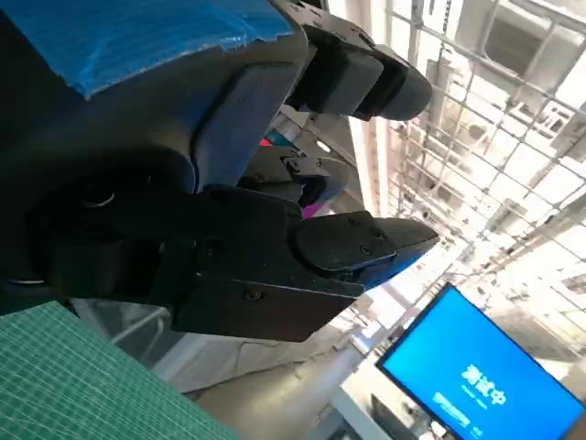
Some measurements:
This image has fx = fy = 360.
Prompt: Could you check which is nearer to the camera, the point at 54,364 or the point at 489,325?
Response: the point at 54,364

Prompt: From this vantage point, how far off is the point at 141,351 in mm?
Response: 1508mm

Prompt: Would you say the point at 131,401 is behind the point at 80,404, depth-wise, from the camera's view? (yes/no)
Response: yes

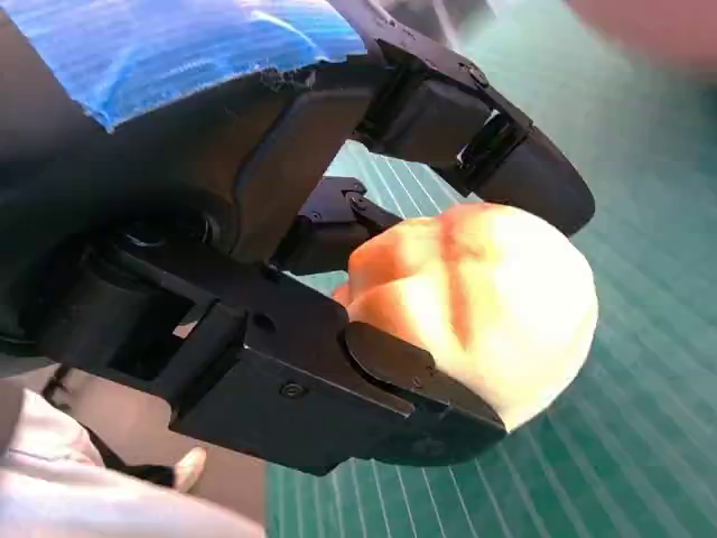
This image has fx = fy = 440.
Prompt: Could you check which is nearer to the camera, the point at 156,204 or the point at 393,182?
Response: the point at 156,204

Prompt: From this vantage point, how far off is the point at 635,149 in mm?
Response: 190mm

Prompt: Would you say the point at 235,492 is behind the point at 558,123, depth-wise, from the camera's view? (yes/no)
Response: yes

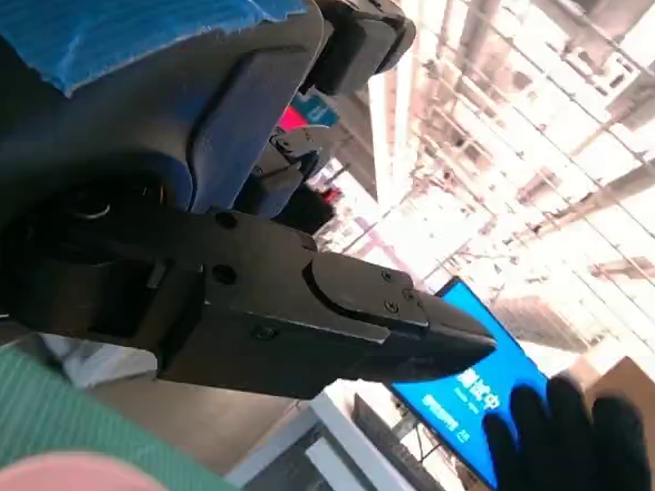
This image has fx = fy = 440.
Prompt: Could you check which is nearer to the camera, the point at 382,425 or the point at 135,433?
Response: the point at 135,433

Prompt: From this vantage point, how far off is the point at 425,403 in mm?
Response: 1180mm

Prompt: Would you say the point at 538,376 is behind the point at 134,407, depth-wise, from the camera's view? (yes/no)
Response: no

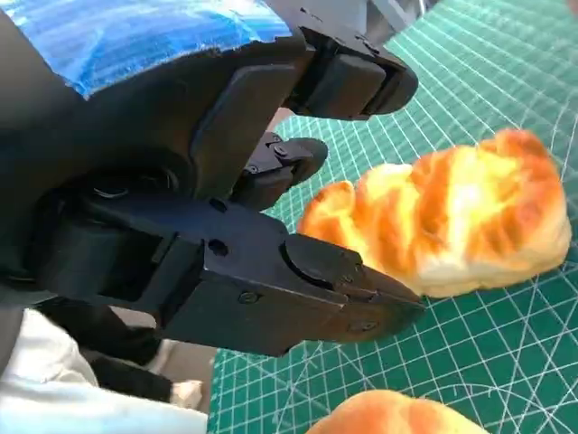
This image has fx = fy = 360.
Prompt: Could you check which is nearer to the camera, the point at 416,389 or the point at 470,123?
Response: the point at 416,389

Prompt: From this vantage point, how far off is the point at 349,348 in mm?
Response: 167mm

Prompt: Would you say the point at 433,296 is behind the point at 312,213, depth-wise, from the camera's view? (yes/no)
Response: no

